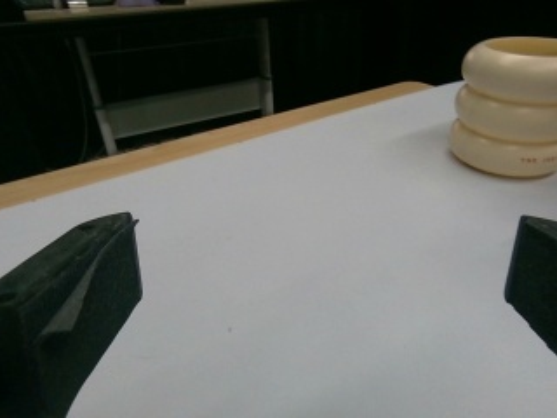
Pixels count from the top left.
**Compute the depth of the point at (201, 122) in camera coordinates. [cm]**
178.8 centimeters

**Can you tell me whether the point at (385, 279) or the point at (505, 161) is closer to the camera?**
the point at (385, 279)

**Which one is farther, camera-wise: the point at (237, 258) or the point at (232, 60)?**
the point at (232, 60)

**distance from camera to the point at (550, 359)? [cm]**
18.1 centimeters

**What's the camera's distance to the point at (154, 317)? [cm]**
21.5 centimeters

